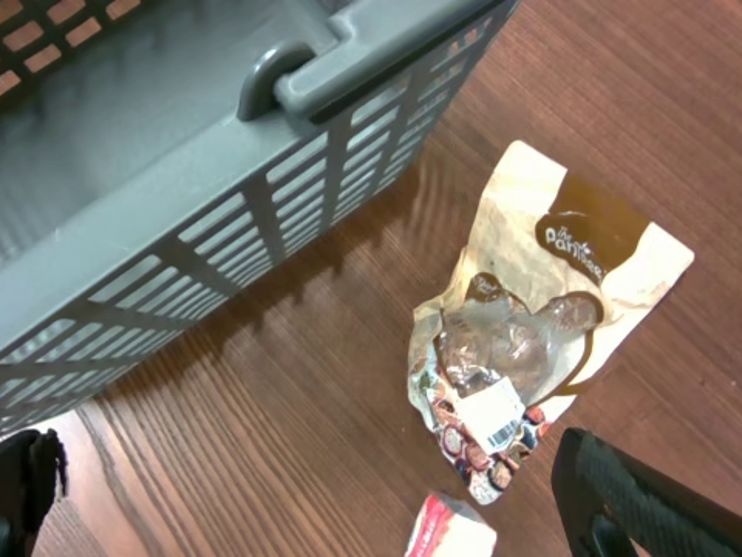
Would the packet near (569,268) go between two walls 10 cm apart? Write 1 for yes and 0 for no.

0

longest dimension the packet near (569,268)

roughly 20 cm

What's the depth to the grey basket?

roughly 38 cm

